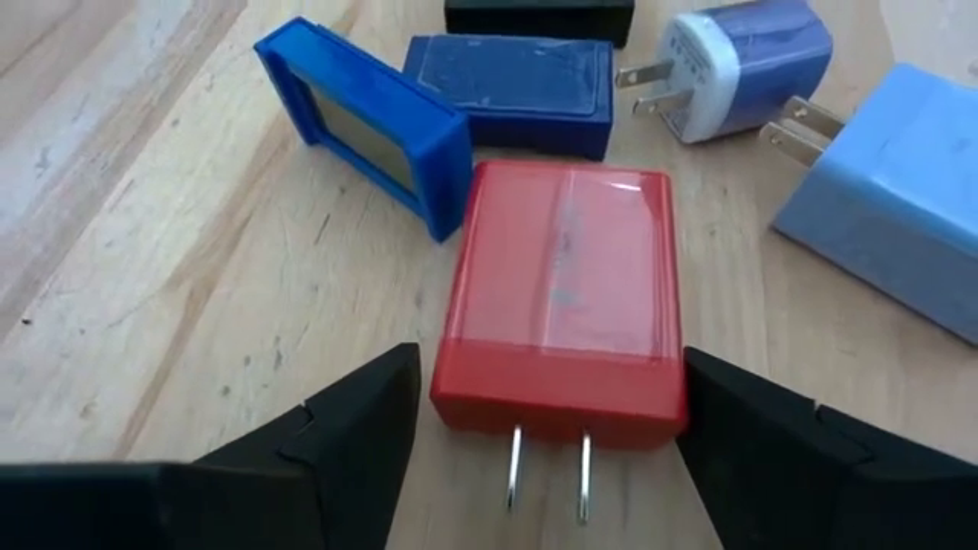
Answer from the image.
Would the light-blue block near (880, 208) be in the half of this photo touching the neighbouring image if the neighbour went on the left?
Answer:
no
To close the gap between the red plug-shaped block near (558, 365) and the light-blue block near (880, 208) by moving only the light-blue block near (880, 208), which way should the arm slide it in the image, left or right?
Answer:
left
